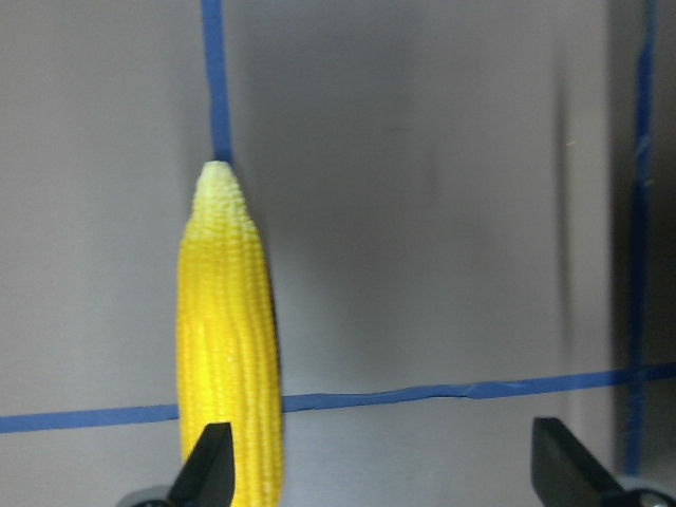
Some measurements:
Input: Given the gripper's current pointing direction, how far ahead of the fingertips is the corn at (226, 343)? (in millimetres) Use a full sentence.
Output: The approach depth from the fingertips to the corn at (226, 343) is about 82mm.
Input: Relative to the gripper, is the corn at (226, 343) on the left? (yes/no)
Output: Yes.
